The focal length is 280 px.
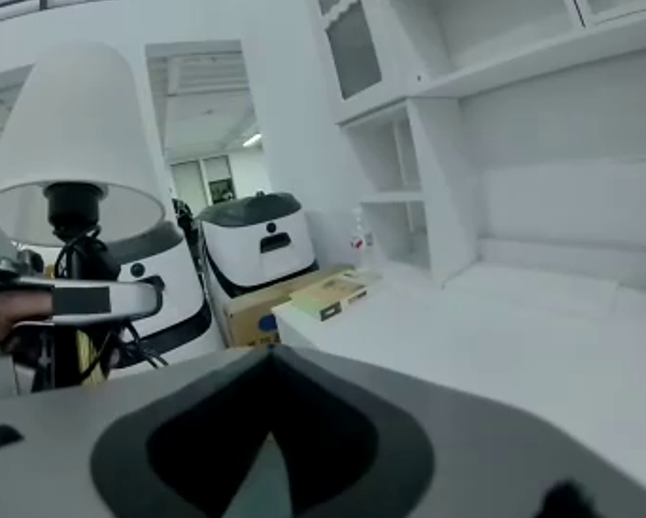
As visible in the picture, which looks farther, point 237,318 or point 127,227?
point 237,318

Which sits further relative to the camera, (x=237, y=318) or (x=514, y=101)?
(x=237, y=318)

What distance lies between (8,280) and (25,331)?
39mm

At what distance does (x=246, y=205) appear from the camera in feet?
4.407

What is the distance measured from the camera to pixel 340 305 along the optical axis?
0.772m

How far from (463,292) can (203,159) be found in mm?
3888

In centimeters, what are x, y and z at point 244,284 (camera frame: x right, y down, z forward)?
(-37.2, 12.9, 134.7)

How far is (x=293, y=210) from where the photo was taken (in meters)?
1.453

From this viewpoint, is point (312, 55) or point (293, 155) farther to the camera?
point (293, 155)

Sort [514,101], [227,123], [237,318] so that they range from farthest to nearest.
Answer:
[227,123] > [237,318] > [514,101]

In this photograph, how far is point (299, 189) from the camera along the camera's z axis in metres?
1.736

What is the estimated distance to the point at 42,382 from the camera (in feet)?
0.494

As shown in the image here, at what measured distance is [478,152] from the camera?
0.785 m

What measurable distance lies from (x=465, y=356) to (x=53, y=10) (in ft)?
9.834

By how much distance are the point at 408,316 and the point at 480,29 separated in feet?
2.589

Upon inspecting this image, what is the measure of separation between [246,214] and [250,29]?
4.933 feet

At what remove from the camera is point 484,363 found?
19.21 inches

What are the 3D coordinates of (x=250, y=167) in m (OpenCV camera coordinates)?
(-1.017, -1.295, 3.806)

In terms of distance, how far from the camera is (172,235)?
3.543 ft

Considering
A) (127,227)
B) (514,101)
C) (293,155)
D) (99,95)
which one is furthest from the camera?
(293,155)

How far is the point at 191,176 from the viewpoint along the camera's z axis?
3669 mm

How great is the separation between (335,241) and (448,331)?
99.5 cm

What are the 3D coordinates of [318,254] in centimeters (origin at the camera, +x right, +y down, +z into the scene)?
(-2.7, -2.7, 174.2)
